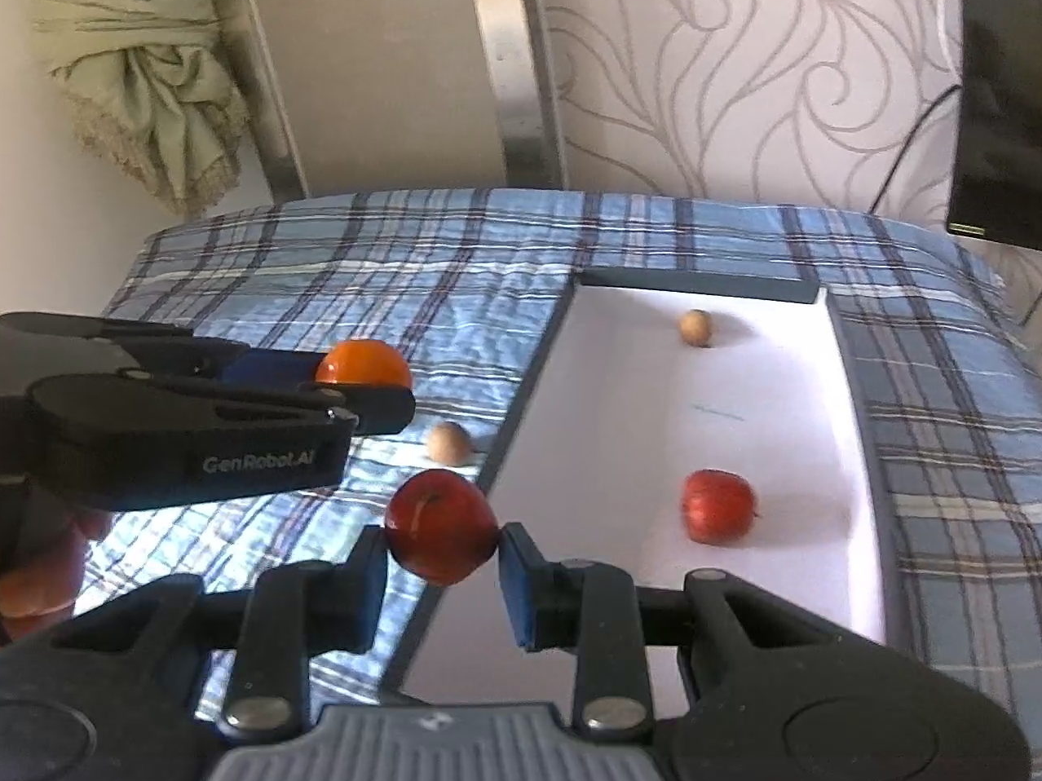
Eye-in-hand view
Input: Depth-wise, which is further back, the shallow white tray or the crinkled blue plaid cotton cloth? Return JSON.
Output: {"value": "crinkled blue plaid cotton cloth"}
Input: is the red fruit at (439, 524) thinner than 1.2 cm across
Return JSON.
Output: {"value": false}
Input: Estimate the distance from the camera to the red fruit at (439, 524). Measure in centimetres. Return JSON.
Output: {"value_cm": 13}
